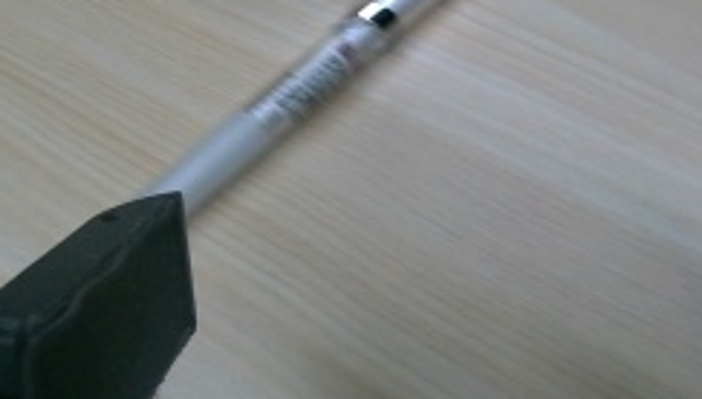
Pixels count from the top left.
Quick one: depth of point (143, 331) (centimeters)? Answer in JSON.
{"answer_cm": 7.9}

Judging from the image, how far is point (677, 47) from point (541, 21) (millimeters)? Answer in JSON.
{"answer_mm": 34}

